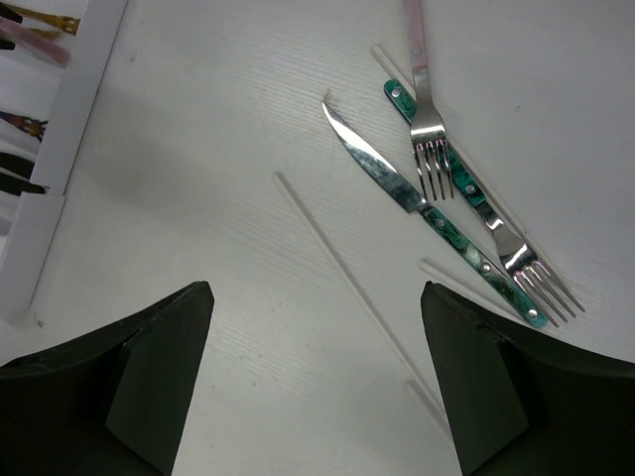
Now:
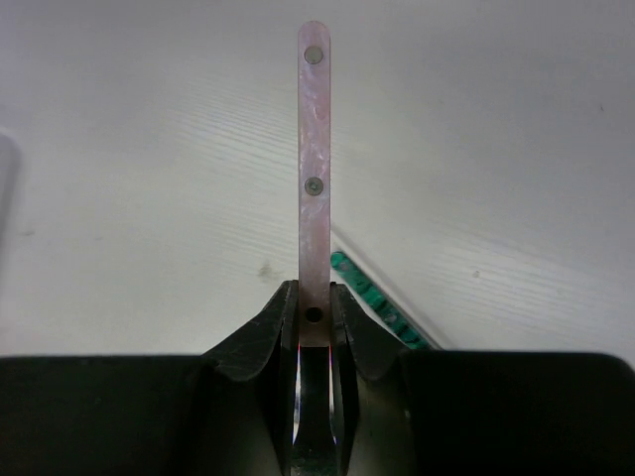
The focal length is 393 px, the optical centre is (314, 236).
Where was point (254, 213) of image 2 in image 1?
[323, 46]
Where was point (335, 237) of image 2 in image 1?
[392, 69]
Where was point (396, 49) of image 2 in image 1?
out of view
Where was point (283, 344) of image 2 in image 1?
on the gripper
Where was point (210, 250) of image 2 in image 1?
[281, 77]
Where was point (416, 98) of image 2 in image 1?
out of view
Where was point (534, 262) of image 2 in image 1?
[573, 99]
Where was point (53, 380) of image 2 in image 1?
on the gripper
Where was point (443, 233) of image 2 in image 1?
[489, 69]
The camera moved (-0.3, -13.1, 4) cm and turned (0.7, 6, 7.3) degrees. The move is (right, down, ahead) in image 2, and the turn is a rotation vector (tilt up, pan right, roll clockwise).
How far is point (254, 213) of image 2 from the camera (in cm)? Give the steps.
Same point in image 1: (323, 46)
Lens distortion: small
With the camera's turn undone = (323, 46) rotated by (-0.7, -6, -7.3) degrees = (258, 54)
Shift in y = 54 − 213 = -159 px
Pixels from centre = 54 − 236 = -182 px
Depth = (focal length × move down − pixels from centre × move ahead) / shift = (393 × (-13.1) − (-182) × 4) / (-159) = (-5148.3 − (-728)) / (-159) = -4420.3 / (-159) = 27.8 cm
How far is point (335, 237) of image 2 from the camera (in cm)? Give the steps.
Same point in image 1: (392, 69)
Lens distortion: small
With the camera's turn undone = (392, 69) rotated by (-0.7, -6, -7.3) degrees = (329, 71)
Shift in y = 71 − 237 = -166 px
Pixels from centre = 71 − 236 = -165 px
Depth = (focal length × move down − pixels from centre × move ahead) / shift = (393 × (-13.1) − (-165) × 4) / (-166) = (-5148.3 − (-660)) / (-166) = -4488.3 / (-166) = 27.0 cm
